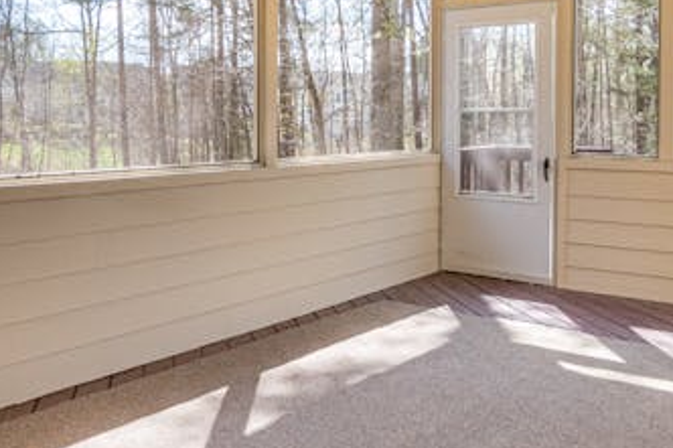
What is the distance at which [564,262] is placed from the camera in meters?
6.31

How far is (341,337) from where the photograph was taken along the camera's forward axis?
5.05 meters

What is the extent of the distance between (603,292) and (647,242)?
19.1 inches

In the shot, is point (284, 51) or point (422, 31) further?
point (422, 31)

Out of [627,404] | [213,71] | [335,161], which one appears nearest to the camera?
[627,404]

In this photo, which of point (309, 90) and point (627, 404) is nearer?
point (627, 404)

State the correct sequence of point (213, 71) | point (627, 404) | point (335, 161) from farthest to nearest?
1. point (335, 161)
2. point (213, 71)
3. point (627, 404)

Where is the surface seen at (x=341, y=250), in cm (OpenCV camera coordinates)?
(4, 18, 590)

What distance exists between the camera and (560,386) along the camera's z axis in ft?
13.4

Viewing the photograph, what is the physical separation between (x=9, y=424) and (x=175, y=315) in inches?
46.9

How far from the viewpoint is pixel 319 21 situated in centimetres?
567

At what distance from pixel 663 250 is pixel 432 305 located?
159 centimetres

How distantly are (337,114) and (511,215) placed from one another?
162cm

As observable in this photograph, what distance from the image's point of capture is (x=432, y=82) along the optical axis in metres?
6.82

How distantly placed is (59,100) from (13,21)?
1.29ft

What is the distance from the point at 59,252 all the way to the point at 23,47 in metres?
0.91

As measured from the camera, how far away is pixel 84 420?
12.1 ft

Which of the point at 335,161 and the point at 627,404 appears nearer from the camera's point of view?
the point at 627,404

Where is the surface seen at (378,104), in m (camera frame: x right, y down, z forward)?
(0.30, -0.84, 6.27)

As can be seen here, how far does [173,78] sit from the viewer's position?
4662 mm

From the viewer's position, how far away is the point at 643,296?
5967 millimetres

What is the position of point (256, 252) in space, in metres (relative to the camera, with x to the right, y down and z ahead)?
(-0.46, 0.17, 5.19)

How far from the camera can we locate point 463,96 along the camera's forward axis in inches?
268
